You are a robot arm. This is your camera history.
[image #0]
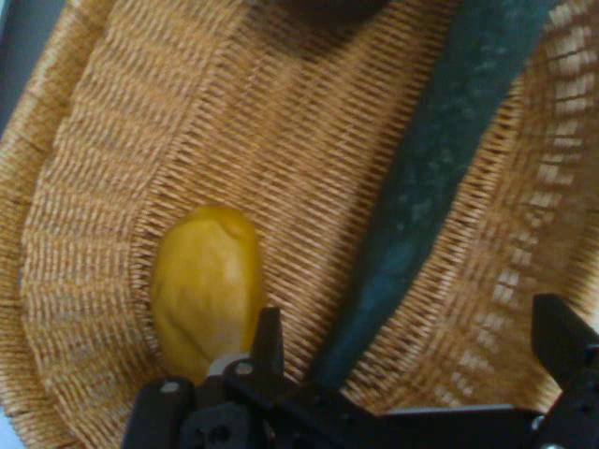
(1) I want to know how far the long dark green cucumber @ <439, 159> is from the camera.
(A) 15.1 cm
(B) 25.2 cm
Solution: B
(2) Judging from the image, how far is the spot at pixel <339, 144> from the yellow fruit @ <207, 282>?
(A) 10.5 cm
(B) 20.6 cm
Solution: A
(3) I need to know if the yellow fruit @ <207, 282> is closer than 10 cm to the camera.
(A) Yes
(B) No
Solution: B
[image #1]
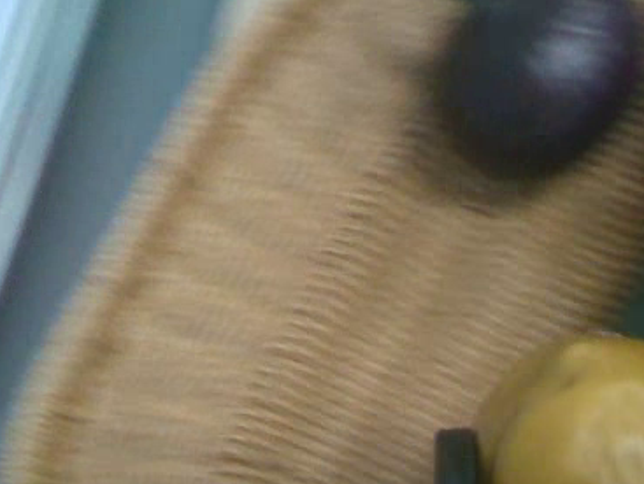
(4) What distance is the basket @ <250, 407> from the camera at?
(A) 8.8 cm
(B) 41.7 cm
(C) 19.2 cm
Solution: B
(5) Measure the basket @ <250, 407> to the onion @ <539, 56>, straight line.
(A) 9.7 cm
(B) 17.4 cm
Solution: B
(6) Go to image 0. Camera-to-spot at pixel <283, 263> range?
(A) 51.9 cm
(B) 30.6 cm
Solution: B
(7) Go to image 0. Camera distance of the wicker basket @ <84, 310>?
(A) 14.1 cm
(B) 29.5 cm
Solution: B
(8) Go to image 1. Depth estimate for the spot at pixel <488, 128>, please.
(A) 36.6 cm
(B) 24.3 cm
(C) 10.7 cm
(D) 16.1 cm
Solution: A
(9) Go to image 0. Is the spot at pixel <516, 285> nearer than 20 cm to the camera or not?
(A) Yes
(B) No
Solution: B
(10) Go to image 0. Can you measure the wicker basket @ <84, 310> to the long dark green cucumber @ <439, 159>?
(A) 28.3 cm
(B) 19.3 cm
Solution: B
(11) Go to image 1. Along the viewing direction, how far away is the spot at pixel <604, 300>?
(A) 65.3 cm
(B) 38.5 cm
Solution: B
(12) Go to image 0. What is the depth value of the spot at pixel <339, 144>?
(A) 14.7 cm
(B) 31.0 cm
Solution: B
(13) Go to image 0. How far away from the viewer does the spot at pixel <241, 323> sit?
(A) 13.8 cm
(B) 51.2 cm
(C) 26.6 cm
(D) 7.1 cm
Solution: C
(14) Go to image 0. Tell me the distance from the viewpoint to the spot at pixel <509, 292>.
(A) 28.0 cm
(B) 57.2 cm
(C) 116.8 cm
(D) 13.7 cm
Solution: A
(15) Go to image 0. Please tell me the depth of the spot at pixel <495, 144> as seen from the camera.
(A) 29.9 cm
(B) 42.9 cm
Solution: A
